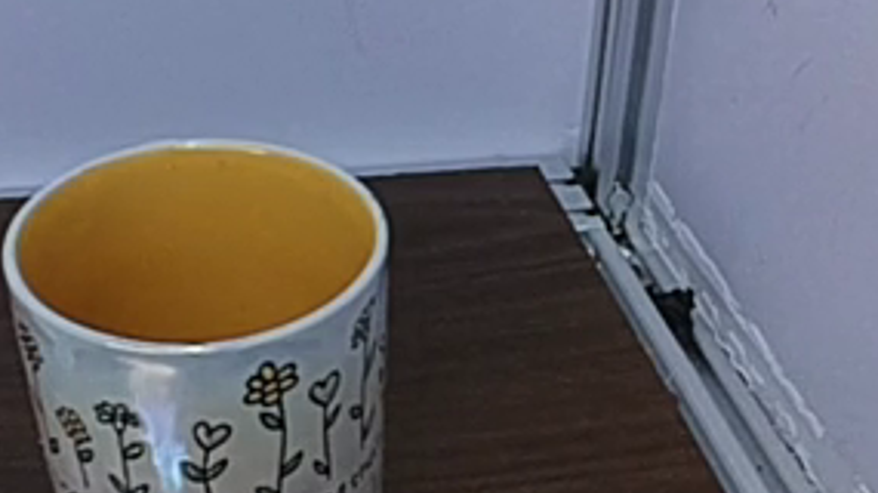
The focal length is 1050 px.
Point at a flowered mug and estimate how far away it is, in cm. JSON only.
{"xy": [195, 285], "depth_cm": 27.4}
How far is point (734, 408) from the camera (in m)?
0.416
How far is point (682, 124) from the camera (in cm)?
48.9
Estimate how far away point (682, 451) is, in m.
0.337
